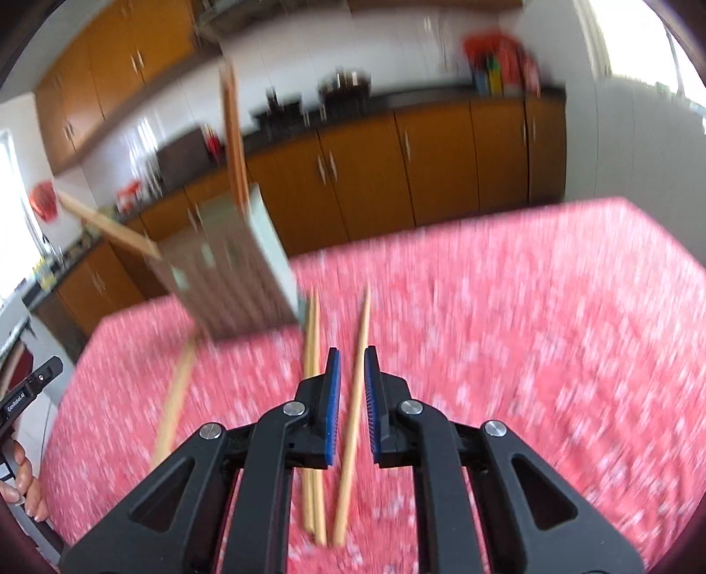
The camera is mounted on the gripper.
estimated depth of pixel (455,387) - 20.0cm
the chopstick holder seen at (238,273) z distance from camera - 24.0cm
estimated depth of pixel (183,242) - 20.8cm
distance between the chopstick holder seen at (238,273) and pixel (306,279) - 13.6cm
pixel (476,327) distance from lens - 24.1cm
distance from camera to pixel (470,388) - 19.5cm
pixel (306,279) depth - 36.9cm
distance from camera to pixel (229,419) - 22.2cm
